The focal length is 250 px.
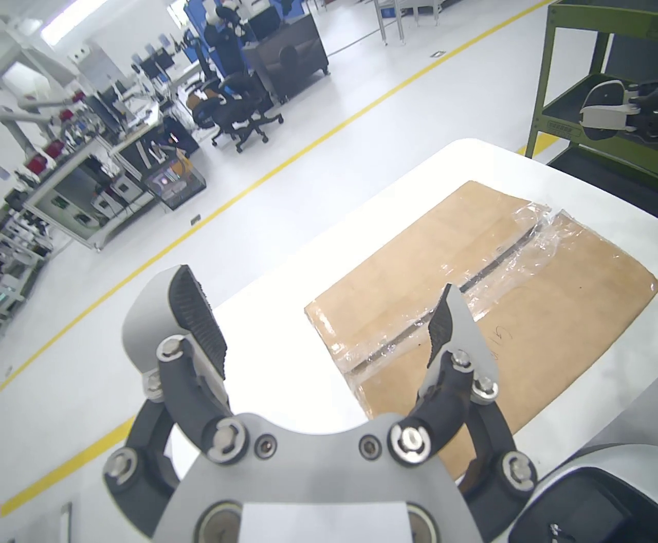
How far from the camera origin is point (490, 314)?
0.799 ft

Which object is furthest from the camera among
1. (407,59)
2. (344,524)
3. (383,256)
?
(407,59)

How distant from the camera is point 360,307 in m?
0.31

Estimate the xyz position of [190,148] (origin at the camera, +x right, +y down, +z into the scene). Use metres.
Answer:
(-1.878, -1.802, 3.457)

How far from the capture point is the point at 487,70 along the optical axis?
186.9cm

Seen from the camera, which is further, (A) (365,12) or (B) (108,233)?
(A) (365,12)

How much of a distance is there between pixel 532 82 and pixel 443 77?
28.37 inches

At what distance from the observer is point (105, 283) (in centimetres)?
232.3

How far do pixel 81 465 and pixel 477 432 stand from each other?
7.104 ft

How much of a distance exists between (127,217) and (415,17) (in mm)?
4432

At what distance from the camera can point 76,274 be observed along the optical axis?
2756 millimetres

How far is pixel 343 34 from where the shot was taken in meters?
3.81

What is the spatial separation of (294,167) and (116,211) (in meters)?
2.25

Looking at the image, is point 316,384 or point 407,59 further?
point 407,59

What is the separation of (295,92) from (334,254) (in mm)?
3534

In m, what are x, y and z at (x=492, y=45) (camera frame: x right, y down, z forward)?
(1.611, -2.124, 2.065)

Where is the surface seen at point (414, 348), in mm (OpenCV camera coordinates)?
(99, 79, 256)

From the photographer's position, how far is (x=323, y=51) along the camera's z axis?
3.03 metres

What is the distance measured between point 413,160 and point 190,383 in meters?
1.83

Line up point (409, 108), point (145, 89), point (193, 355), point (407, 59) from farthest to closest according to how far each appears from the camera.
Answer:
point (145, 89) → point (407, 59) → point (409, 108) → point (193, 355)

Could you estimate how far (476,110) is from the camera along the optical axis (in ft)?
5.40

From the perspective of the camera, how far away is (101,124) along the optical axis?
2270 mm

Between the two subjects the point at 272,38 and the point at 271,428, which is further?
the point at 272,38
